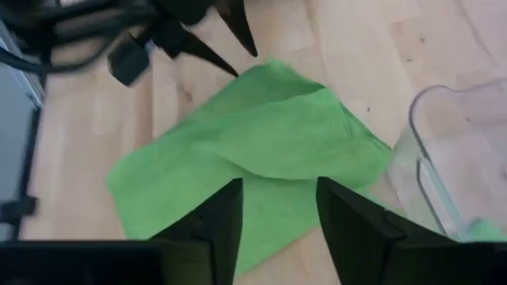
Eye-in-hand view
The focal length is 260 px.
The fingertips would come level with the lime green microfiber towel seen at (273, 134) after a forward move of 20.1 cm.
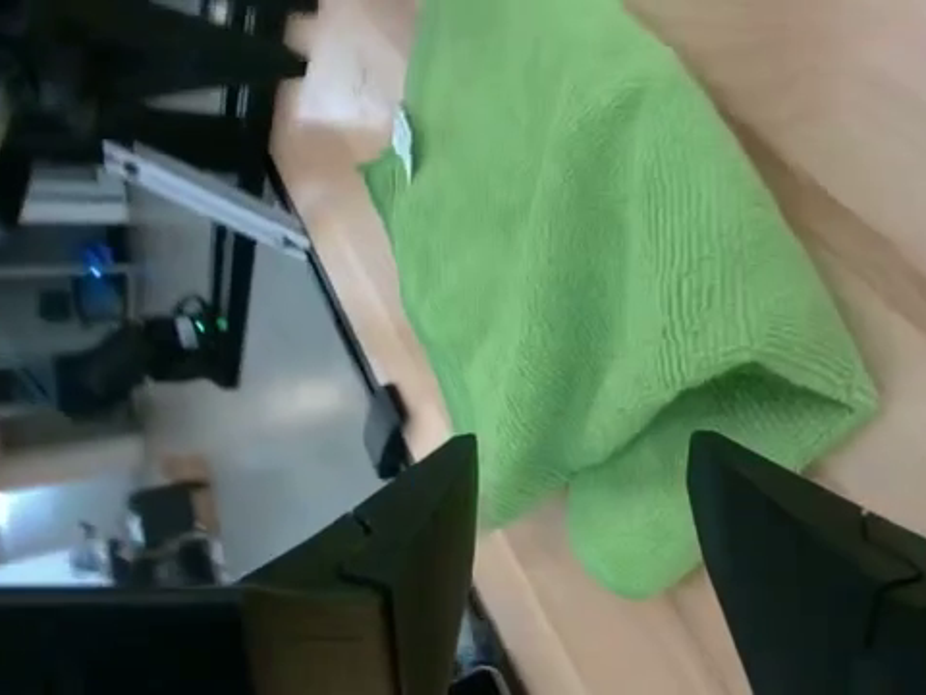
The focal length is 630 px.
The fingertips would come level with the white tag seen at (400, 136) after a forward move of 18.6 cm.
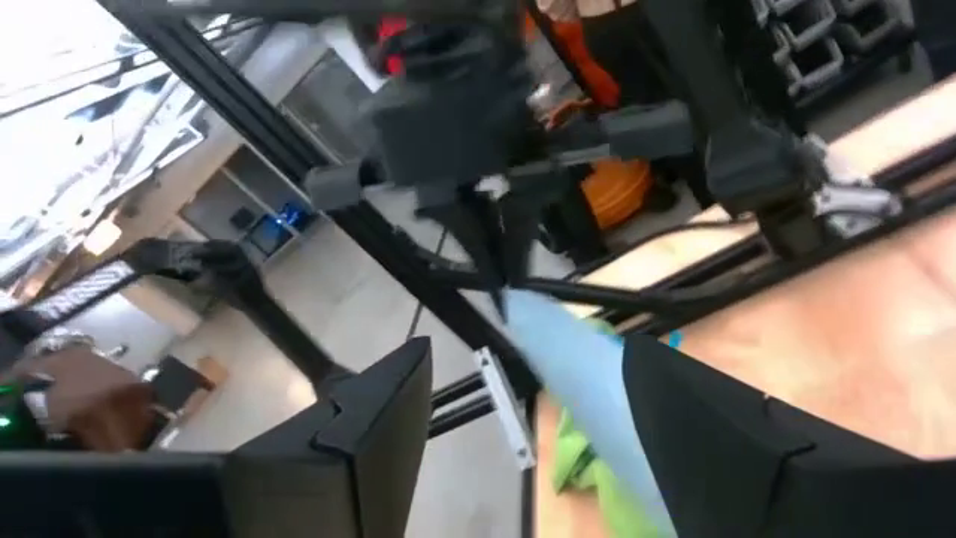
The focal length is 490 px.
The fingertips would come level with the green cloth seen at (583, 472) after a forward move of 28.2 cm.
